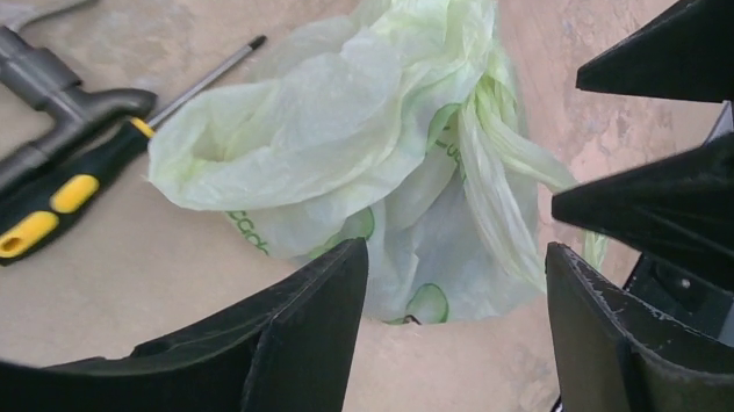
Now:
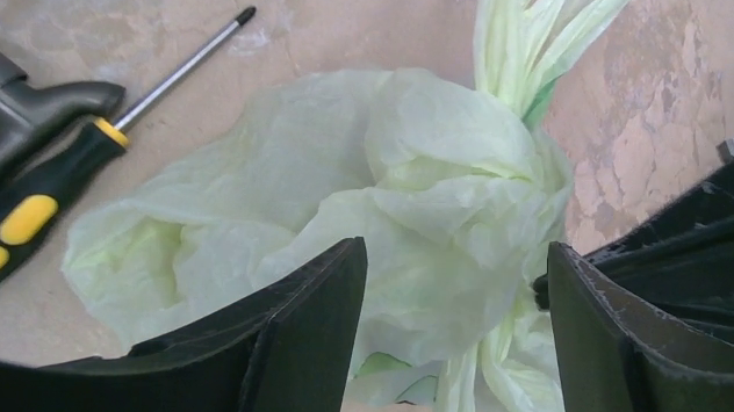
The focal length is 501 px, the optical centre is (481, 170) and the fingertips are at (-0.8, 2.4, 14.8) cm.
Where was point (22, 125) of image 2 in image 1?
[76, 120]
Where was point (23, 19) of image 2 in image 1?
[82, 39]
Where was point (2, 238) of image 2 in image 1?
[53, 207]
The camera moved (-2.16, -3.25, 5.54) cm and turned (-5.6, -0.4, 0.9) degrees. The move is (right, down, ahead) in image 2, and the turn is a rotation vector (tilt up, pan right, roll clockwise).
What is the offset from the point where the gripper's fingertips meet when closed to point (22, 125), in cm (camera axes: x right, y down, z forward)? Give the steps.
In image 1: (76, 120)
Lens distortion: small
With the camera's turn undone = (76, 120) rotated by (5.6, 0.4, -0.9) degrees = (75, 77)
Parallax in x = 75 - 22 = 53 px
Pixels from centre = 75 - 481 = -406 px
Depth = (focal length × move right - pixels from centre × move ahead) / parallax = (501 × (-2.16) - (-406) × 5.54) / 53 = (-1082.16 - (-2249.24)) / 53 = 1167.08 / 53 = 22.0 cm
Right of the camera ≈ -20.5 cm
Down from the camera ≈ -2.0 cm
Offset = (right, down, depth) - fingertips = (-20.5, -2.0, 22.0) - (-0.8, 2.4, 14.8) = (-19.7, -4.4, 7.2) cm
If I closed now, would that point be between the fingertips? no
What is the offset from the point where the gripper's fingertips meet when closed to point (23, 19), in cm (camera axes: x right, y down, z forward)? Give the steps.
In image 1: (82, 39)
Lens distortion: small
With the camera's turn undone = (82, 39) rotated by (5.6, 0.4, -0.9) degrees = (73, -7)
Parallax in x = 73 - 23 = 50 px
Pixels from centre = 73 - 481 = -408 px
Depth = (focal length × move right - pixels from centre × move ahead) / parallax = (501 × (-2.16) - (-408) × 5.54) / 50 = (-1082.16 - (-2260.32)) / 50 = 1178.16 / 50 = 23.6 cm
Right of the camera ≈ -21.9 cm
Down from the camera ≈ -7.2 cm
Offset = (right, down, depth) - fingertips = (-21.9, -7.2, 23.6) - (-0.8, 2.4, 14.8) = (-21.1, -9.6, 8.8) cm
If I closed now, would that point be between the fingertips? no
